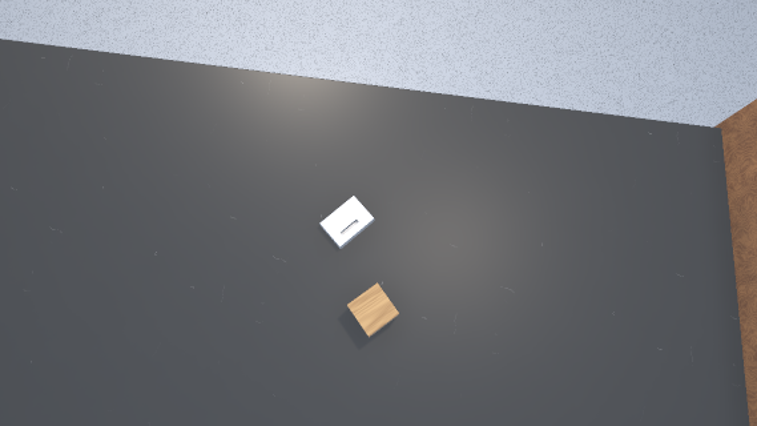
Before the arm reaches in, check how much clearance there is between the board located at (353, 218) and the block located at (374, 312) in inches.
3.2
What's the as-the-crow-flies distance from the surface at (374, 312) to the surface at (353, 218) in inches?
6.0
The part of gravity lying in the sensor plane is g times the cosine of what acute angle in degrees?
75
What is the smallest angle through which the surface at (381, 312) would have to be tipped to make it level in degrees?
0
